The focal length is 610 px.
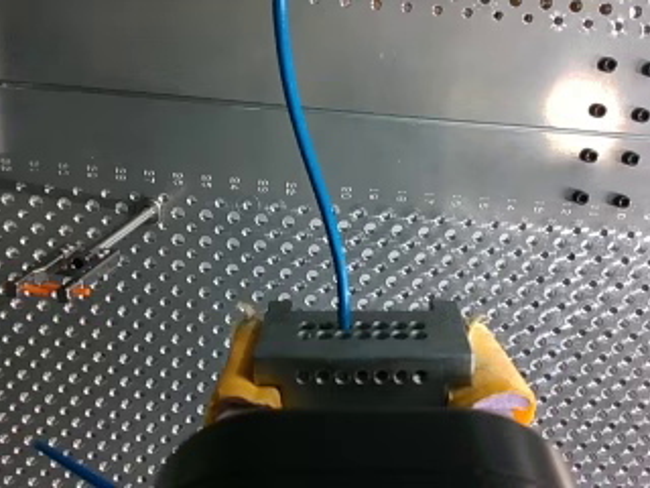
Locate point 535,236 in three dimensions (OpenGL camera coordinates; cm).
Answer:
(15.5, 0.5, -44.6)

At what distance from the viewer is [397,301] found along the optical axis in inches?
18.23

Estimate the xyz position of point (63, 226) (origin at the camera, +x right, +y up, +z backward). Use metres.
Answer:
(-0.189, 0.012, -0.454)

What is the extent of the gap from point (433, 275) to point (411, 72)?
14.8cm

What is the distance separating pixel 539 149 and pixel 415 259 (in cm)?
11.7

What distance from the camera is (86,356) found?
0.483 metres

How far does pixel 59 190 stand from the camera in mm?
446

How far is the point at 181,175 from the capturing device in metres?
0.440

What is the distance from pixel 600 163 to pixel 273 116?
23.2cm

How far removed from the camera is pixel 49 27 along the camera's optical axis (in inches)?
16.33

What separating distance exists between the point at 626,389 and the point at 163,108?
0.411 metres

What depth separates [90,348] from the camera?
0.481m

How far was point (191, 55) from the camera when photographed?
416mm

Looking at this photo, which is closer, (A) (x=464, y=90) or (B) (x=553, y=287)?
(A) (x=464, y=90)

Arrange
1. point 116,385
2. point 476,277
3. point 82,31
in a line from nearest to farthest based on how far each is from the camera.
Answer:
1. point 82,31
2. point 476,277
3. point 116,385

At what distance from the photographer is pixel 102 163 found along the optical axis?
1.443ft

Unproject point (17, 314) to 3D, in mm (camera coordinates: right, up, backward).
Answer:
(-233, -53, -475)

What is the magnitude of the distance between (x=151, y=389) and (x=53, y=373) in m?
0.076

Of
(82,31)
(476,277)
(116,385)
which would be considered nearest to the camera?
(82,31)

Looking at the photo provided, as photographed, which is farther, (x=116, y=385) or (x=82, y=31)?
(x=116, y=385)

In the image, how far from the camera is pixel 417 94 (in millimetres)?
418

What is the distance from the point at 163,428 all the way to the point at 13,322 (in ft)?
0.461

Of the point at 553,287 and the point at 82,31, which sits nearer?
the point at 82,31
